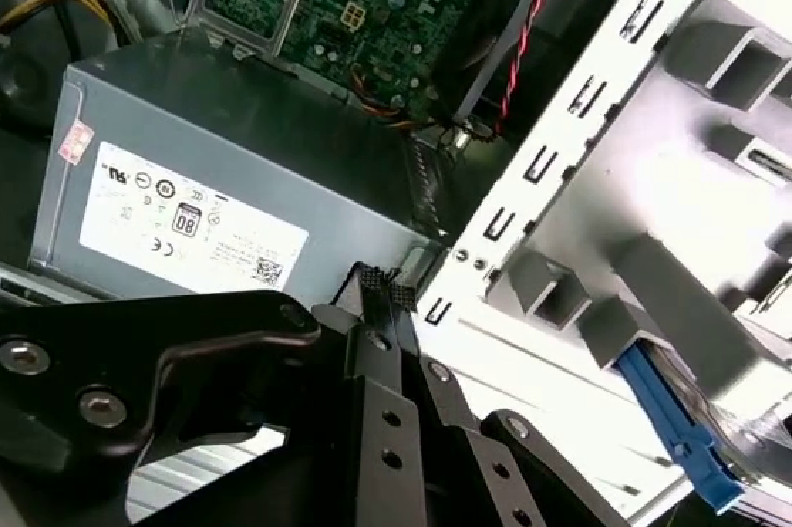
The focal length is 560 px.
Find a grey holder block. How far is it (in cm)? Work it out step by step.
Pixel: (737, 63)
Edges: (711, 97), (749, 27)
Apparent span = √((749 - 711)² + (97 - 27)²) = 80 px
True span ≈ 3.9 cm
Depth = focal length × true span / apparent span = 560 × 3.9 / 80 = 27.3 cm
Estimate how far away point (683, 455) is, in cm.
28.9
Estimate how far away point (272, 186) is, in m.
0.20
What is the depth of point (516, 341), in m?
0.41
